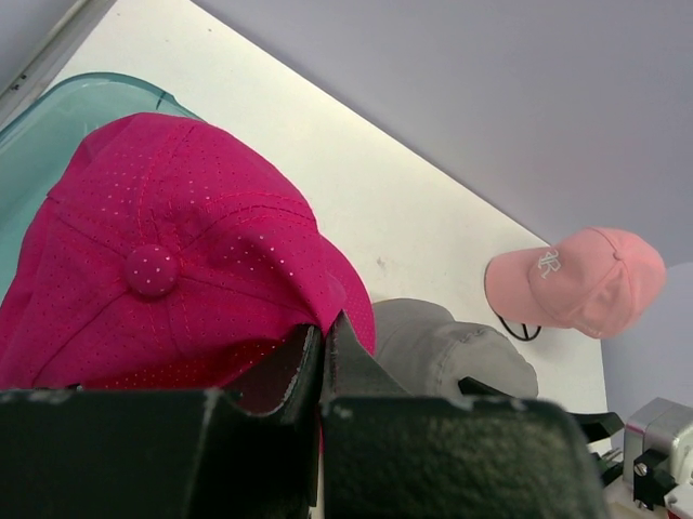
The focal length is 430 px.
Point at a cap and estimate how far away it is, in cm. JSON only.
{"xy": [592, 283], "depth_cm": 64.6}
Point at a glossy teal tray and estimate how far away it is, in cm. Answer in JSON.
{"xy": [39, 141], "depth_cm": 42.5}
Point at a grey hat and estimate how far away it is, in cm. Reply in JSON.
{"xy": [427, 350], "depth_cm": 39.1}
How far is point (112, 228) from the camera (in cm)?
12.6
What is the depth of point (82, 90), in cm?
42.0
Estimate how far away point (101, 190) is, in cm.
13.2
